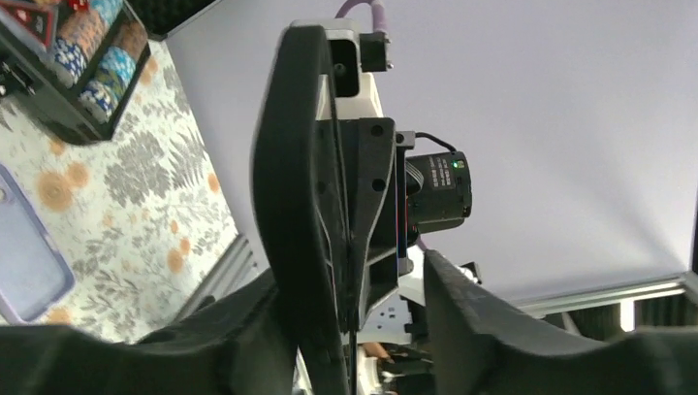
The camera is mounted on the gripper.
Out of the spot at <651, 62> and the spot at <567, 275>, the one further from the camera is the spot at <567, 275>.
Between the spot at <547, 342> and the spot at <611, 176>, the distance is 87.7 centimeters.
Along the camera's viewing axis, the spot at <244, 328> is 7.9 centimeters out.
